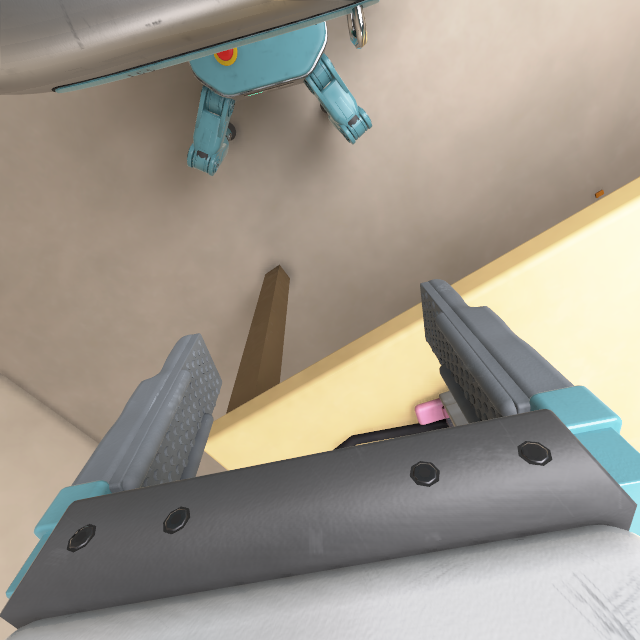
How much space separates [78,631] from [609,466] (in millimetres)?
87

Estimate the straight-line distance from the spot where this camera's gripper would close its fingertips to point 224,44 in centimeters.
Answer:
23.3

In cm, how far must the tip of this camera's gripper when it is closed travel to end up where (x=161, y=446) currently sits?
7.4

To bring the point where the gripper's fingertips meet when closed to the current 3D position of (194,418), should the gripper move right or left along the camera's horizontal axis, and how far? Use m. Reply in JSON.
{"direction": "left", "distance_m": 0.044}

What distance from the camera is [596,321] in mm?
437

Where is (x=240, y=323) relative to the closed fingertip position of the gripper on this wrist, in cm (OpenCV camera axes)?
(-28.7, 0.6, 110.8)

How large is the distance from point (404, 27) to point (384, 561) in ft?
3.811

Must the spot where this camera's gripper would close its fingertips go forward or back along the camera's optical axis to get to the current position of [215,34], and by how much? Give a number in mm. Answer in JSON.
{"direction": "forward", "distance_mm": 76}

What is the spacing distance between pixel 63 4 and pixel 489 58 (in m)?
1.069

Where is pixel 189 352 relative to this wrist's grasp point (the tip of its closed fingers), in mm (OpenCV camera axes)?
(-49, 6, -17)

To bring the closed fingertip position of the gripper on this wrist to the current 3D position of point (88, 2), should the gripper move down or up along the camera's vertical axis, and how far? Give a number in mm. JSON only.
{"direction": "up", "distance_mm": 190}

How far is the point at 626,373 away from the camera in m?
0.478

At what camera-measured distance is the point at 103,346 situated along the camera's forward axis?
1283 millimetres

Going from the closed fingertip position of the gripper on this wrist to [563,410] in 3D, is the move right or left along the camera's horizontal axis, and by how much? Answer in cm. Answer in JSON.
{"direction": "right", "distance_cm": 5.2}

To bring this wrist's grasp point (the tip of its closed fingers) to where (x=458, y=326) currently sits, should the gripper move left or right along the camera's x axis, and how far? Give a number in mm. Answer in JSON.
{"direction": "right", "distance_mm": 46}

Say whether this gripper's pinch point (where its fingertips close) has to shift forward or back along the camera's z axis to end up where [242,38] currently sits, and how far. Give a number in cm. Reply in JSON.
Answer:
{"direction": "forward", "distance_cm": 9.2}

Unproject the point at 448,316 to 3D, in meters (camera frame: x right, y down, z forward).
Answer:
(0.043, -0.001, 0.116)

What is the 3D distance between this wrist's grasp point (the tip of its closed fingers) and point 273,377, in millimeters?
535

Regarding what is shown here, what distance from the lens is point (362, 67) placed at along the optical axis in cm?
92.0

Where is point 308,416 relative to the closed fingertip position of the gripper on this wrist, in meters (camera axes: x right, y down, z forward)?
(-0.014, 0.130, 0.337)
